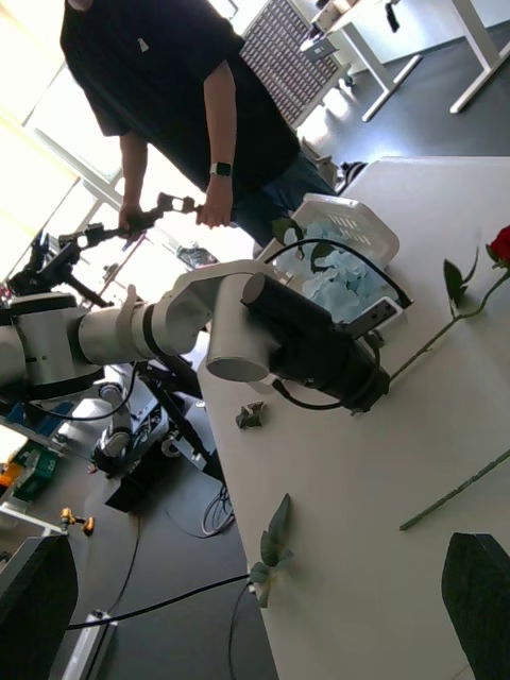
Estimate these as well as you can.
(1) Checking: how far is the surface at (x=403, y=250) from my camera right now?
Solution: 74 cm.
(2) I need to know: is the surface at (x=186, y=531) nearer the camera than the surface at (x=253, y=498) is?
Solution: No.
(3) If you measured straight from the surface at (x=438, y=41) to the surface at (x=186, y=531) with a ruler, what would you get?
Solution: 348 cm.
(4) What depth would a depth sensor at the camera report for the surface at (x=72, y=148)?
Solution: 400 cm.
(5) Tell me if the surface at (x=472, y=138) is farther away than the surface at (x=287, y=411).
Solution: Yes.
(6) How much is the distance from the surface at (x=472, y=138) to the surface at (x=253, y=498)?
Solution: 218 cm.
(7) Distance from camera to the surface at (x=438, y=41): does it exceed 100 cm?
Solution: Yes.
